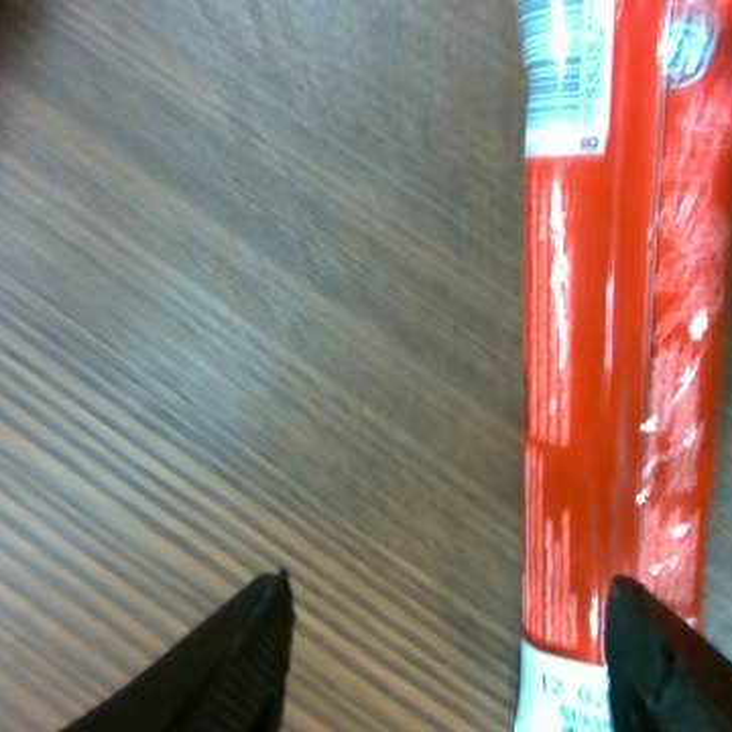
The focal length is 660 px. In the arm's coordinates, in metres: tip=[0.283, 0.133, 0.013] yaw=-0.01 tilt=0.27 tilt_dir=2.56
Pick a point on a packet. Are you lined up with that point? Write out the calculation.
Packet: at (641, 64)
Spot straight below the gripper: (482, 512)
Gap right in the image ≈ 0.022 m
Gap up in the image ≈ 0.074 m
Image right, in the arm's axes = (cos(yaw), sin(yaw)) = (cos(-0.01), sin(-0.01)) = (1.000, -0.010)
Image up, in the arm's axes = (-sin(yaw), cos(yaw)) = (0.010, 1.000)
Move = gap right * image right + gap up * image up = 0.022 * (1.000, -0.010) + 0.074 * (0.010, 1.000) = (0.023, 0.074) m
Goal = tip + move = (0.283, 0.133) + (0.023, 0.074) = (0.306, 0.207) m
Distance to move = sqrt(0.023^2 + 0.074^2) = 0.077 m
Lined up (within 0.02 m)? 0.077 >= 0.02, so no
